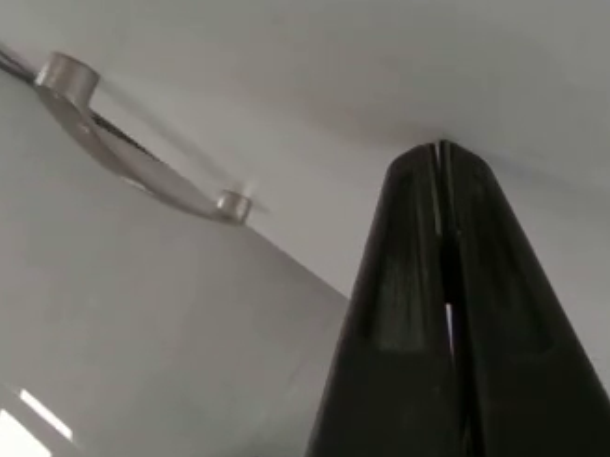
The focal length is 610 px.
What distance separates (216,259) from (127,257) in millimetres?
172

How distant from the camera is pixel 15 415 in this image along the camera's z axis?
1.11 meters

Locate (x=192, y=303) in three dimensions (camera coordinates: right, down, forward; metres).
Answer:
(-0.180, 0.121, 1.043)

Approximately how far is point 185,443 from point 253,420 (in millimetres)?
117

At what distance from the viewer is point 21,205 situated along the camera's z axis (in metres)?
1.24

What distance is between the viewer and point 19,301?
1.17 meters

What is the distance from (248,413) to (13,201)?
64.0cm

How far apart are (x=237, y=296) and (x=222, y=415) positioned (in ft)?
0.60

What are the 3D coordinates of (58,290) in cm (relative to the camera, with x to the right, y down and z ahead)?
(-42.6, 10.7, 114.9)

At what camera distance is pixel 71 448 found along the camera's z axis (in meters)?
1.05

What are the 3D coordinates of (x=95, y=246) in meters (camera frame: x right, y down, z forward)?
(-0.365, 0.029, 1.148)

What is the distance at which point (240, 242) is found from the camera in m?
1.03

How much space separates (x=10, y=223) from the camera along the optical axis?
1.23 m

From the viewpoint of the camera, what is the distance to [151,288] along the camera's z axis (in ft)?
3.54

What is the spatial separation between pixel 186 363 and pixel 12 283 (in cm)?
39.6

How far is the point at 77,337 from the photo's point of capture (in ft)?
3.64

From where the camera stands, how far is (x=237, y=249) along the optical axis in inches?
40.90
